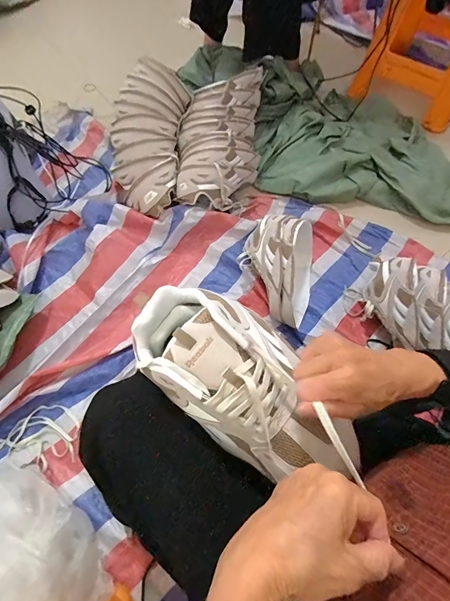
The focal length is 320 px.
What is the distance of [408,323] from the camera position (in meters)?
0.671

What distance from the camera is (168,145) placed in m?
0.870

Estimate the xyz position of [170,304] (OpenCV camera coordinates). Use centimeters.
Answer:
(-6.5, 0.5, 37.8)

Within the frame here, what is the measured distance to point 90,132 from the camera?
1.052 metres

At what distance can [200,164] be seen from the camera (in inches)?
32.14

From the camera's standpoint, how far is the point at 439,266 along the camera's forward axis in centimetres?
85.9

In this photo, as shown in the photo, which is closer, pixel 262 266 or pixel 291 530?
pixel 291 530

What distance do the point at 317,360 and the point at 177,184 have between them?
2.306ft

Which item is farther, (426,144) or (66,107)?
(66,107)

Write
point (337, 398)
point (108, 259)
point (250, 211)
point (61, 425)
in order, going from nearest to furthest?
point (337, 398) → point (61, 425) → point (108, 259) → point (250, 211)

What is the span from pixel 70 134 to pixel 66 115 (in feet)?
0.249

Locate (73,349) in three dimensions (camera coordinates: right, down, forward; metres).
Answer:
(-0.344, 0.111, 0.720)

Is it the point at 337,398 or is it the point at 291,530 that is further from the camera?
the point at 337,398

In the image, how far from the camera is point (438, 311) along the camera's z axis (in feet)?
2.045

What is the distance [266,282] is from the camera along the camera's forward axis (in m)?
0.770

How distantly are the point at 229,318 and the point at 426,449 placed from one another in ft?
0.800

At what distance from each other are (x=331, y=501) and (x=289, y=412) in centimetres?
12.7

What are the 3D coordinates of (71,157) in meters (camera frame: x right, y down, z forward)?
(-0.467, -0.436, 0.963)

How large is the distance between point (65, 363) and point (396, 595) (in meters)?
0.674

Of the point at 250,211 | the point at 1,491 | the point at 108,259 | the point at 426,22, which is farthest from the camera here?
the point at 426,22

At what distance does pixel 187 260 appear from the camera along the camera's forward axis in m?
0.867

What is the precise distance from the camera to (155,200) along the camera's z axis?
83.7 cm

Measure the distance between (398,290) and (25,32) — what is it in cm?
187.1
